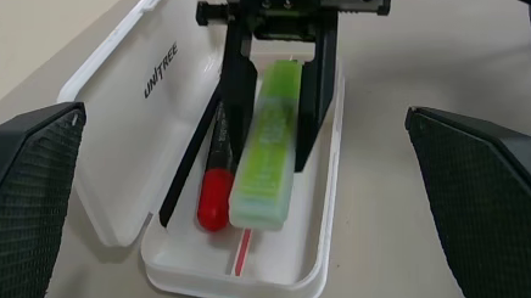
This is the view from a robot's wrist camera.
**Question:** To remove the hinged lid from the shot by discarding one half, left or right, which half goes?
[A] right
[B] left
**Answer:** [B] left

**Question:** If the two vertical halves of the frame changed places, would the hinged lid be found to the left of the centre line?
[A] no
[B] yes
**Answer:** [A] no

